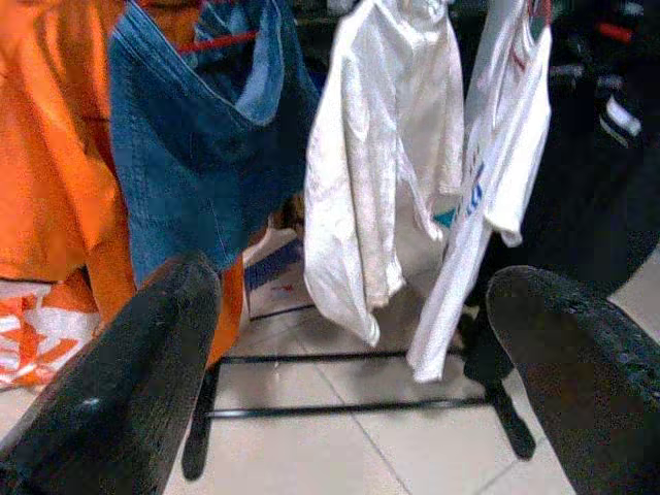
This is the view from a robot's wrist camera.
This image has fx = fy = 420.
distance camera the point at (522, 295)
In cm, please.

The camera is 9.0 centimetres from the point at (522, 295).

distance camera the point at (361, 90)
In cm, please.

The camera is 42.6 centimetres from the point at (361, 90).

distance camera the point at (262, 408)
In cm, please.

The camera is 85.1 centimetres from the point at (262, 408).

